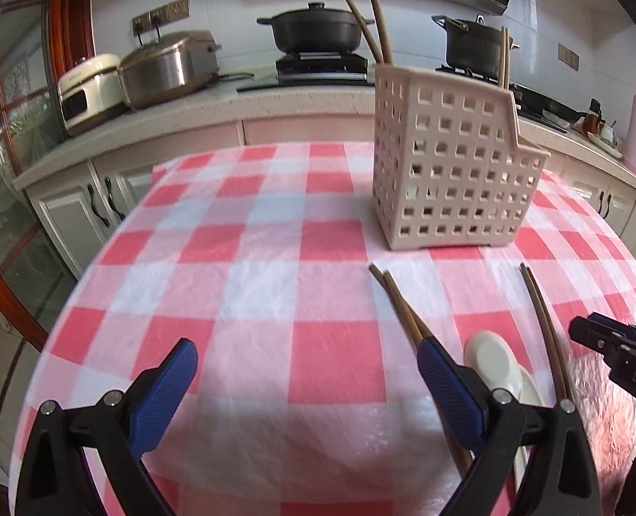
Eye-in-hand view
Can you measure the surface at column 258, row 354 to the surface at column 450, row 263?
Looks like 17.1 cm.

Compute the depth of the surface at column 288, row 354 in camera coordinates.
I'd say 16.0 cm.

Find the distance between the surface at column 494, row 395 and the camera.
Estimated at 6.4 cm.

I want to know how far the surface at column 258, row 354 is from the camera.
I'd estimate 16.0 cm.

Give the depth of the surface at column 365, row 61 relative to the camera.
Roughly 51.6 cm from the viewpoint.

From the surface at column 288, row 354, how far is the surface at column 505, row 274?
About 19.8 cm apart.

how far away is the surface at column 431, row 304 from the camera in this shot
18.4 cm.

